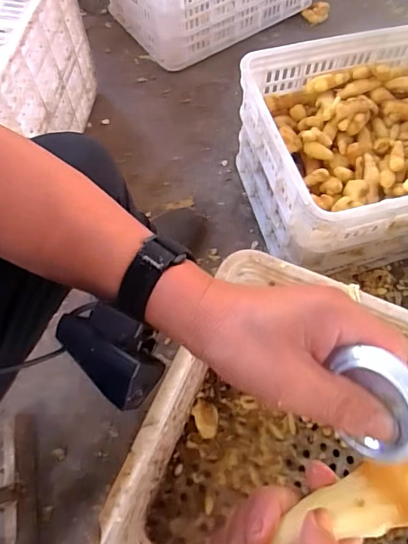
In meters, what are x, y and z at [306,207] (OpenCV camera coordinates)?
(0.144, -0.093, 0.590)

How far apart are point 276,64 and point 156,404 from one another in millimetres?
579

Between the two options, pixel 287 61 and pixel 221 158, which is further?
pixel 221 158

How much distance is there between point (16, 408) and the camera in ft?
2.57

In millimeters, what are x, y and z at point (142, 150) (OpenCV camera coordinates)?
(-139, -283, 970)

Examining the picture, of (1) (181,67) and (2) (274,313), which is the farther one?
(1) (181,67)

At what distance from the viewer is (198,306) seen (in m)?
0.27

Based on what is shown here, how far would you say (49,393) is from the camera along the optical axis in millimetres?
795

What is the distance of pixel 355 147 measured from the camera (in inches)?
29.45

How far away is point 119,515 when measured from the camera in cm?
47.6

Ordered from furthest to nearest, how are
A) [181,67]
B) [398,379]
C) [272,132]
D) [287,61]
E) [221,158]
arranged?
[181,67] → [221,158] → [287,61] → [272,132] → [398,379]

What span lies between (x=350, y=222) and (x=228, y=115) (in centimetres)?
52.6

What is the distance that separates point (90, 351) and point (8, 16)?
2.140 ft

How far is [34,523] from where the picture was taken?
736 millimetres

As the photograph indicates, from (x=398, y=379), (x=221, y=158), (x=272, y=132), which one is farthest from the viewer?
(x=221, y=158)

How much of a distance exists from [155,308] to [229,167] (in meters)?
0.72

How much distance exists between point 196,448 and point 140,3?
3.126 ft

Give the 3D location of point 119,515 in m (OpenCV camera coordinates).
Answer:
(-0.075, 0.215, 0.475)

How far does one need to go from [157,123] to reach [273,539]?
2.913 ft

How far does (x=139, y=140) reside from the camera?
38.57 inches

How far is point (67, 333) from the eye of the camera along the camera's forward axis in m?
0.30

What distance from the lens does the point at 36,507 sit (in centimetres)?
74.1
